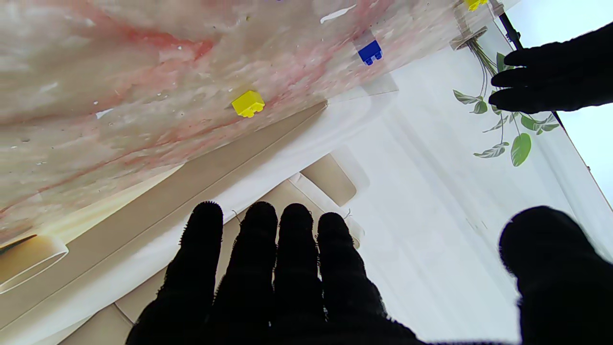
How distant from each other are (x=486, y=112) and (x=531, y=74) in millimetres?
665

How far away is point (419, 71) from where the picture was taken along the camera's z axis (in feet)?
2.558

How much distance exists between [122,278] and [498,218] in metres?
0.931

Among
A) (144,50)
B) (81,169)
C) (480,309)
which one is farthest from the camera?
(480,309)

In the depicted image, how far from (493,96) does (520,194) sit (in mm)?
709

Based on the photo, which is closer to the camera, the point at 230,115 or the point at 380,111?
the point at 230,115

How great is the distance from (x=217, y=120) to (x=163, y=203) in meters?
0.217

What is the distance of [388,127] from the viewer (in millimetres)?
706

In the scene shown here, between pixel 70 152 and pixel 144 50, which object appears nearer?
pixel 144 50

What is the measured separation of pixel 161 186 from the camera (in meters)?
0.493

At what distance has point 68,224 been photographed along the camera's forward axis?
1.435 feet

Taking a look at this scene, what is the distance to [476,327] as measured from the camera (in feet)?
2.109

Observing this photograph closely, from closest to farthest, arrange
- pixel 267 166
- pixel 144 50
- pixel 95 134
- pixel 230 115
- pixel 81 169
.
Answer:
pixel 144 50 → pixel 95 134 → pixel 81 169 → pixel 230 115 → pixel 267 166

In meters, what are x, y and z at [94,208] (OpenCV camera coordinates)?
(-0.348, 0.064, 0.444)

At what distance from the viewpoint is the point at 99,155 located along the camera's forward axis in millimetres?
289

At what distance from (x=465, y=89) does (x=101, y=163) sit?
37.60 inches

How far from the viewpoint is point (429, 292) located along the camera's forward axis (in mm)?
626

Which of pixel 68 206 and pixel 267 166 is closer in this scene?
pixel 68 206

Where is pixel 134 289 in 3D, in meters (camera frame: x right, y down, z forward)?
(-0.280, 0.203, 0.445)

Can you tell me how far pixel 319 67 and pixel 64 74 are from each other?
0.301 meters

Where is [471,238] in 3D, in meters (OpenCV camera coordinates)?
(0.468, 0.181, 0.702)

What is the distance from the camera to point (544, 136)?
0.892m

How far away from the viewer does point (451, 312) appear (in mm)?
631
